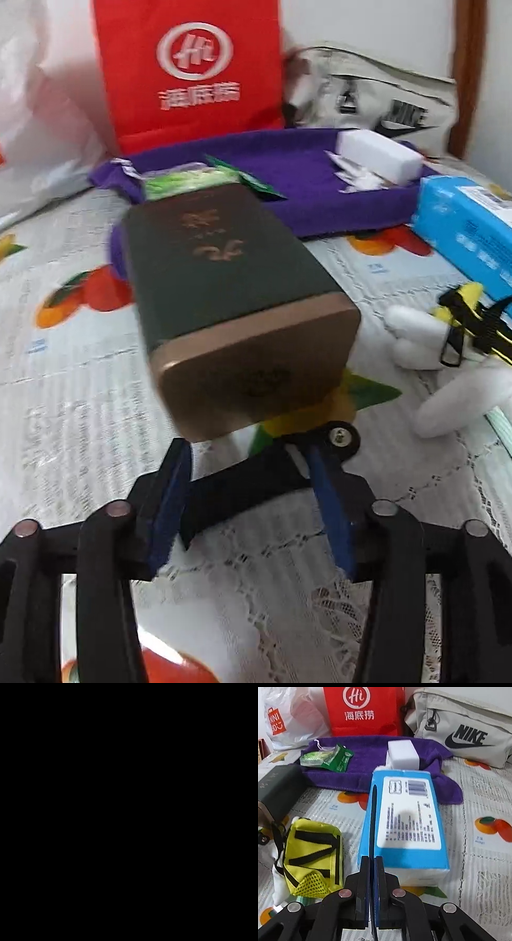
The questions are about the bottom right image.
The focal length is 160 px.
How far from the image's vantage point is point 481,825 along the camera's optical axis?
241mm

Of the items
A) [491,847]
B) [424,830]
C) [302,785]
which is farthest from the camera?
[302,785]

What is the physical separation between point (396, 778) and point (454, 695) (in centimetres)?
34.5

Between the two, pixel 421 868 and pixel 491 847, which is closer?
pixel 421 868

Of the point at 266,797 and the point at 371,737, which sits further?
the point at 371,737

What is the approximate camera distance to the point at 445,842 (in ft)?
0.516

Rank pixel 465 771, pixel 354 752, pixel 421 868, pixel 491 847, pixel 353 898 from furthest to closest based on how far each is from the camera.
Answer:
1. pixel 354 752
2. pixel 465 771
3. pixel 491 847
4. pixel 421 868
5. pixel 353 898

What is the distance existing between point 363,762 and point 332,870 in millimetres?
276

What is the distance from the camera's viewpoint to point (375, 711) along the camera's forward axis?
1.313 feet

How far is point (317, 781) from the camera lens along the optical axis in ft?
0.976

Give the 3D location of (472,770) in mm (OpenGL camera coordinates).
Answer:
(229, 112, -368)

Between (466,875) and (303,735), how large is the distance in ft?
1.884

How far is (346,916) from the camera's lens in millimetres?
65

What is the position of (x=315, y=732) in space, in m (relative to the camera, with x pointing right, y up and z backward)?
(-0.229, 0.277, -0.462)

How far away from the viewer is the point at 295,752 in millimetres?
471

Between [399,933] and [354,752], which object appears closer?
[399,933]

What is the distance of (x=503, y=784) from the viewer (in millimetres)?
330

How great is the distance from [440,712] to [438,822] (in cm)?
34.3

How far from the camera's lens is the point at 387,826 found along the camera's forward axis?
0.169 metres

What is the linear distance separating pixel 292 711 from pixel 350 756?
25.4 cm

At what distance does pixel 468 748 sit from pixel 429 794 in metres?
0.285

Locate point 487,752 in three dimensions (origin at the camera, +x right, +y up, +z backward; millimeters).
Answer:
(286, 171, -362)

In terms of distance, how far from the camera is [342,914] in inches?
2.58
